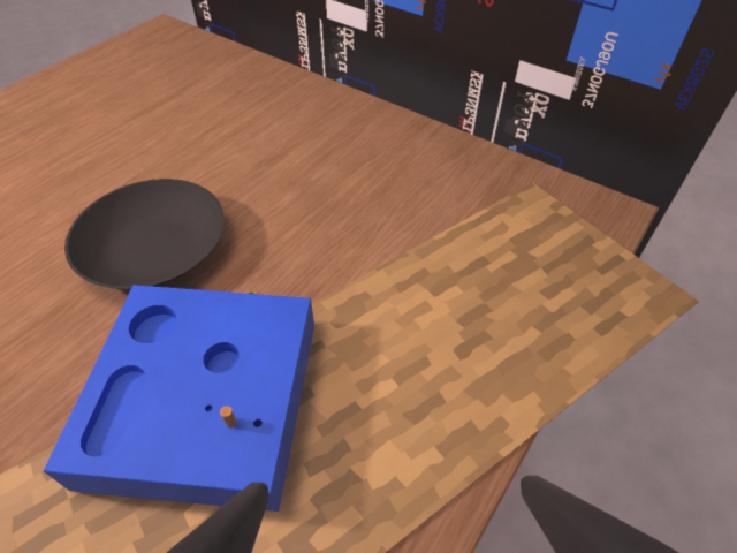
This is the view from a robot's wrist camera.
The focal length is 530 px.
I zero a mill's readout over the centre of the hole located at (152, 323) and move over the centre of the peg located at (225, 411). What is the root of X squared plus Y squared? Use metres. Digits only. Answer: 0.11
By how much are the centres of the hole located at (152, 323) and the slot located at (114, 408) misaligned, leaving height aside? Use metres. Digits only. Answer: 0.07
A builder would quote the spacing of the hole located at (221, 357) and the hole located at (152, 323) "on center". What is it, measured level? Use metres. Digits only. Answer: 0.07
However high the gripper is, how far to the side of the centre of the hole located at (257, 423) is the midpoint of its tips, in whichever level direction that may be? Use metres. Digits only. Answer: 0.14
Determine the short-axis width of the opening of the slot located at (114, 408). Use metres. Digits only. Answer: 0.03
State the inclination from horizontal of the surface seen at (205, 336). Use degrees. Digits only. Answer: 0
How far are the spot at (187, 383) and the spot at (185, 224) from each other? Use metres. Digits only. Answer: 0.22
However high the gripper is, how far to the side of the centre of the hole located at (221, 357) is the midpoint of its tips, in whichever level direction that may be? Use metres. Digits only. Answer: 0.20
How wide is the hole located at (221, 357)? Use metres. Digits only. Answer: 0.03
